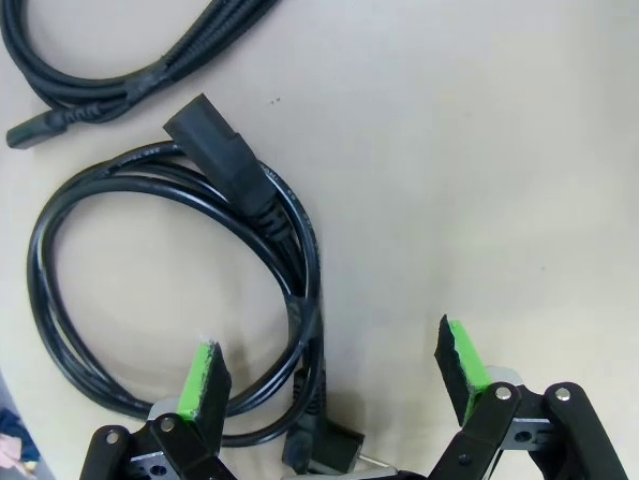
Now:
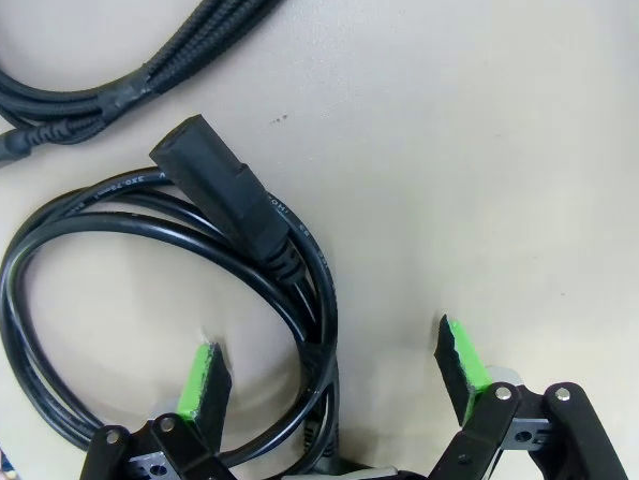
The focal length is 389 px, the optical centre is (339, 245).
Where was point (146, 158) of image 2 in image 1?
[161, 132]
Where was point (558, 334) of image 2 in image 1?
[541, 309]
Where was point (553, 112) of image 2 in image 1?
[524, 93]
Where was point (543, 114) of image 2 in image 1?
[514, 95]
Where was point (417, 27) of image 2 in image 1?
[393, 20]
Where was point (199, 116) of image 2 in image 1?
[202, 94]
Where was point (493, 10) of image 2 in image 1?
[463, 2]
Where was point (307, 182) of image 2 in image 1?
[297, 155]
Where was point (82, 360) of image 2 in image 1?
[99, 316]
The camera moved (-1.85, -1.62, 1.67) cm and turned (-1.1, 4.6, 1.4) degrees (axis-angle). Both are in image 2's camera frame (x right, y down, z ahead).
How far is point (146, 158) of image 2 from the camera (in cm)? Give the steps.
Same point in image 1: (161, 132)
Lens distortion: too large to triangulate
Depth ≈ 12.4 cm
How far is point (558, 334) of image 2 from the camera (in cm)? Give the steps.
Same point in image 1: (541, 309)
Lens distortion: too large to triangulate
Depth ≈ 16.0 cm
